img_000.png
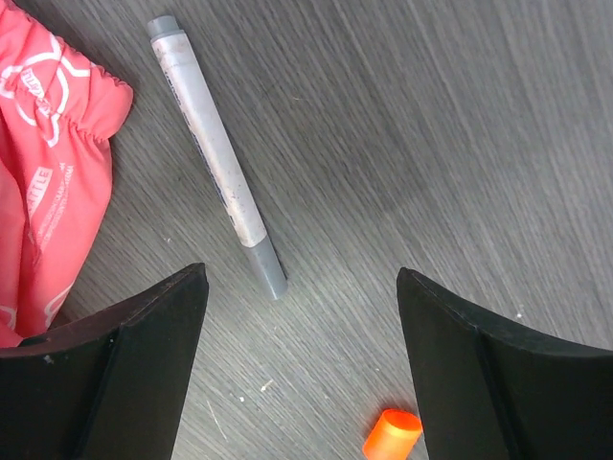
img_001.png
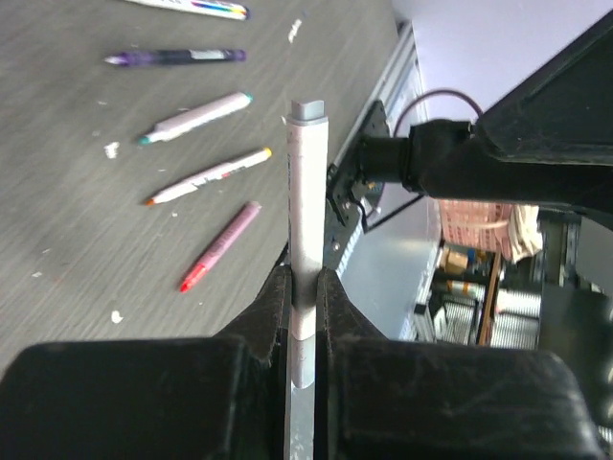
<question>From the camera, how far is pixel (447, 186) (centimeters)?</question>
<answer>~18.7 cm</answer>
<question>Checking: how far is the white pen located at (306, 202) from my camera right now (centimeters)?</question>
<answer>~12.0 cm</answer>
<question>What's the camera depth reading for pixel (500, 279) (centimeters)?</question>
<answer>~323.5 cm</answer>
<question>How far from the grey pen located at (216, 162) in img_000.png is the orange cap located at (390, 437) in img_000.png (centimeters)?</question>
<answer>~18.2 cm</answer>
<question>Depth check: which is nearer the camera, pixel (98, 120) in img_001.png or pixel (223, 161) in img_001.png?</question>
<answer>Pixel (98, 120) in img_001.png</answer>
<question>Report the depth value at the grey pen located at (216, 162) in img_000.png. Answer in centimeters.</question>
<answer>~14.9 cm</answer>
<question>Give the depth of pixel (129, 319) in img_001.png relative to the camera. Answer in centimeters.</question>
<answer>~25.1 cm</answer>
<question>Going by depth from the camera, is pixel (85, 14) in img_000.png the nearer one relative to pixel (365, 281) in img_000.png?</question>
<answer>Yes</answer>
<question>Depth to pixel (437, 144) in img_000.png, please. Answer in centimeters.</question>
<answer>~16.3 cm</answer>
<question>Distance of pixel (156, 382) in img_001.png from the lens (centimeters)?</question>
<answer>~3.2 cm</answer>
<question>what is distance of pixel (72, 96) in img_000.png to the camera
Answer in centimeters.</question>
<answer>~13.0 cm</answer>
